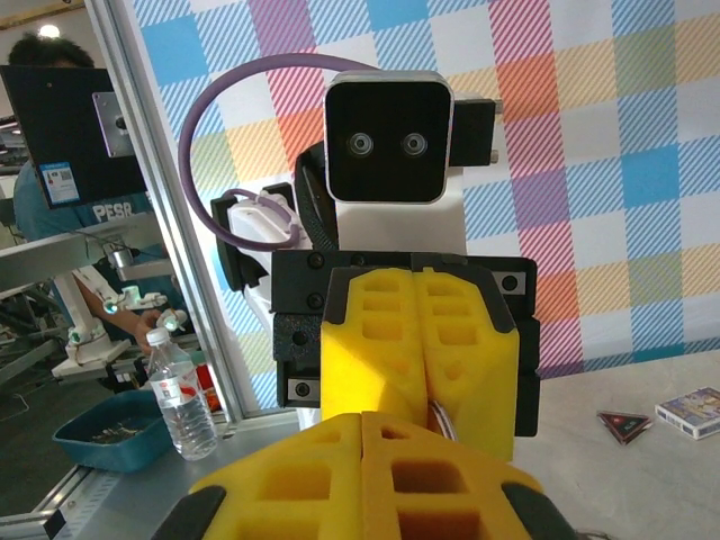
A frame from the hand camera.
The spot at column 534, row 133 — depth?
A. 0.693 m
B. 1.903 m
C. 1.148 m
A.

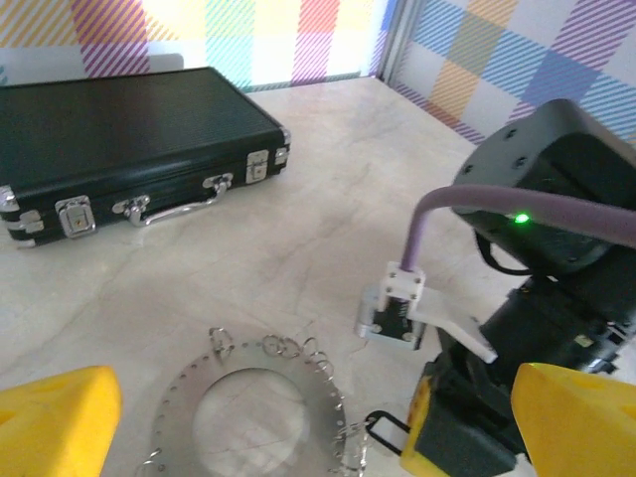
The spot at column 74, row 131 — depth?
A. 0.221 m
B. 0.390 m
B.

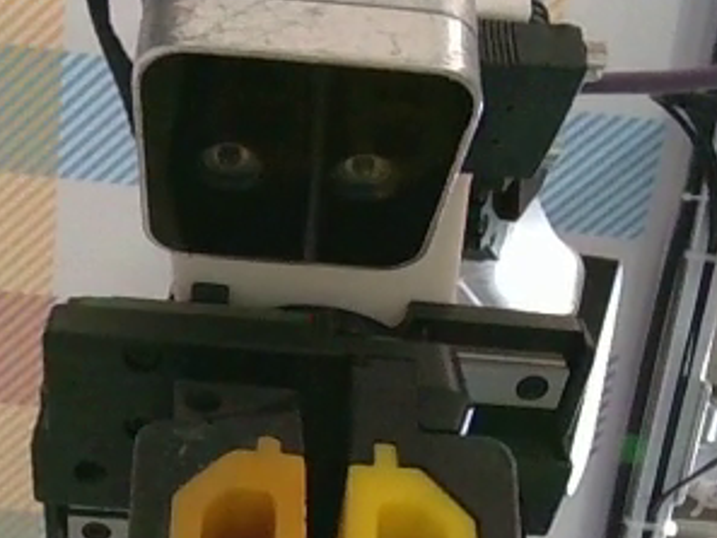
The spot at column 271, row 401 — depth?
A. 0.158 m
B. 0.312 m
A.

